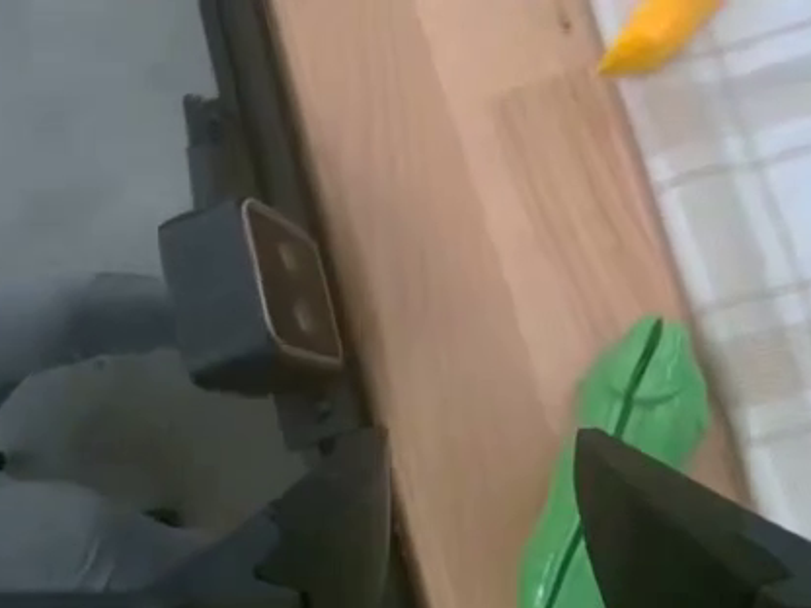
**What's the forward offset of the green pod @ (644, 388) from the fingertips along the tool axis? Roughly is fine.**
I'd say 5 centimeters.

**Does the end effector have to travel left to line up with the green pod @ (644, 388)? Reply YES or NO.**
NO

